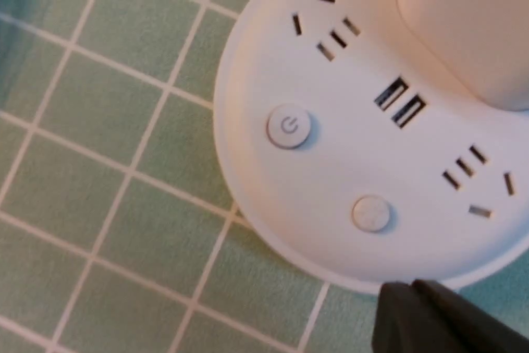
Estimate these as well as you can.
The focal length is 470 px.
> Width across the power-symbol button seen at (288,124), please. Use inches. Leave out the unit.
0.6
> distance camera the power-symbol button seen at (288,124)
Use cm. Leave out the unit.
16.7
